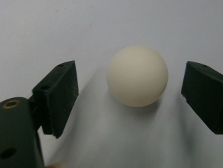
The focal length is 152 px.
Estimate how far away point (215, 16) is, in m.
0.17
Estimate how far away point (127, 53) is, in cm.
8.7
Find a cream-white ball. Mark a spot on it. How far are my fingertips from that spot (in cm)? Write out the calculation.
Where the fingertips would meet: pixel (126, 77), depth ≈ 10.8 cm
Cream-white ball: pixel (138, 76), depth ≈ 8.3 cm
Ahead = object depth - fingertip depth = 8.3 - 10.8 = -2.5 cm
Right of the fingertips ≈ 0.5 cm
Down from the fingertips ≈ 0.1 cm
Distance = √(ahead² + right² + down²) = √((-2.5)² + 0.5² + 0.1²) = 2.6 cm
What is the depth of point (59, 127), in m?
0.08
